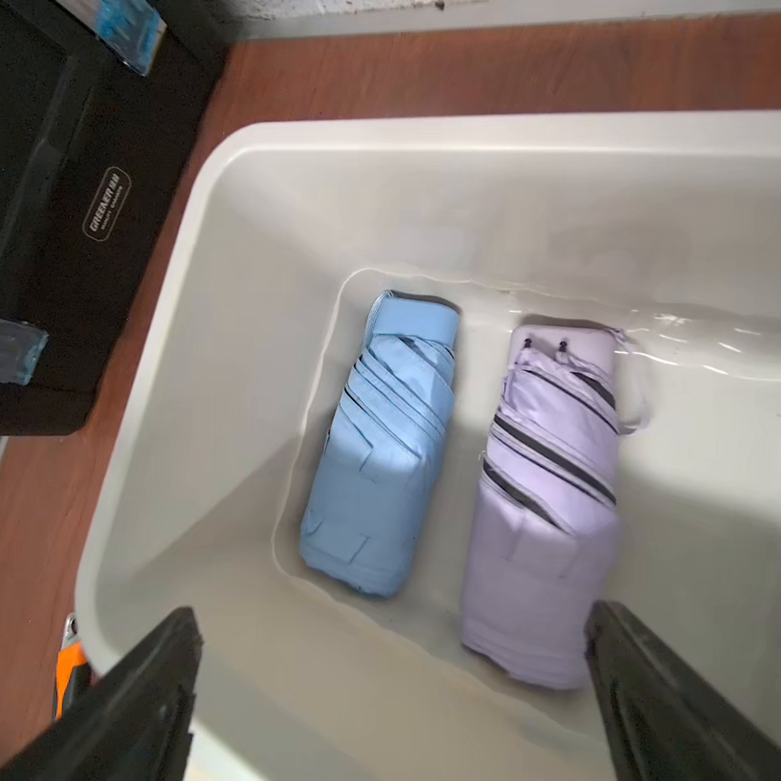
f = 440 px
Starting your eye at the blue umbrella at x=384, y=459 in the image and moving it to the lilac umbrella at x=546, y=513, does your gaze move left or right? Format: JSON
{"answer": "right"}
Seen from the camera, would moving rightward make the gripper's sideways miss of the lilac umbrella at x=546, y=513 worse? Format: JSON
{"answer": "no"}
